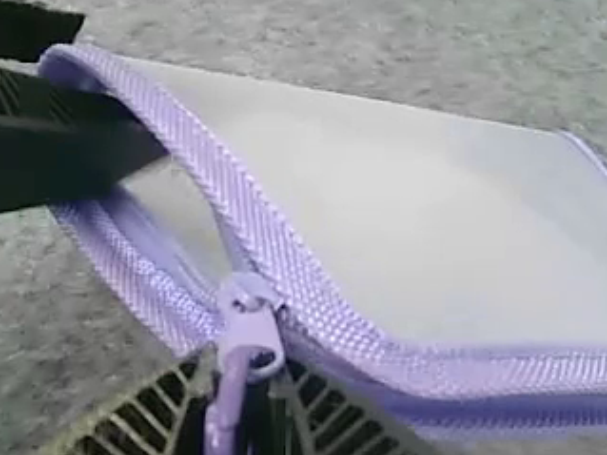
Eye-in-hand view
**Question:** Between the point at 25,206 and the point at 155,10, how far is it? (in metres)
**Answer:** 0.218 meters.

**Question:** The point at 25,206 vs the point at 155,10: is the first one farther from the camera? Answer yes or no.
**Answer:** No.

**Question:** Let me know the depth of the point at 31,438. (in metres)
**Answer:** 0.250 meters.

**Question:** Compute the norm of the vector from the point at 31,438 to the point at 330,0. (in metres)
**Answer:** 0.238 meters.

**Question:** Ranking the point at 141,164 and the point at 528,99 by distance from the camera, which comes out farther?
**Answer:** The point at 528,99.

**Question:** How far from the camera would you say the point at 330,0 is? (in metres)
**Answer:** 0.395 meters.

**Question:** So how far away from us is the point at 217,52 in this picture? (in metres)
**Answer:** 0.363 meters.

